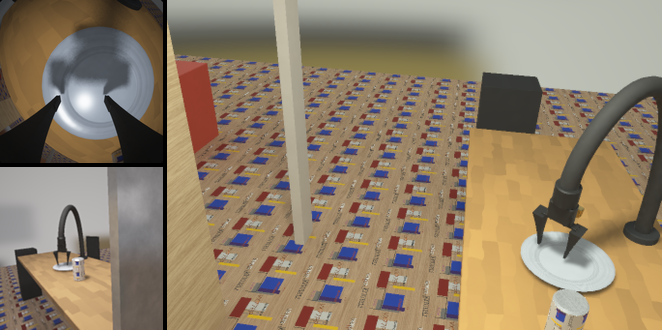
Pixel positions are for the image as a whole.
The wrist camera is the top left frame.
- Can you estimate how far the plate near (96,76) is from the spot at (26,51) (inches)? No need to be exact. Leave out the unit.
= 7
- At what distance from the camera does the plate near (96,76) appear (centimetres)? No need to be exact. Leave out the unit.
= 11
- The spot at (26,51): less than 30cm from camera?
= Yes
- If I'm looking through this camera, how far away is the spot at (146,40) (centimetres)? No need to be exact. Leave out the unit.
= 9
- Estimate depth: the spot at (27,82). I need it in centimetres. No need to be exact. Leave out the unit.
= 13
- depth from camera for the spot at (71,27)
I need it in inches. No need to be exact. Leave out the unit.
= 4
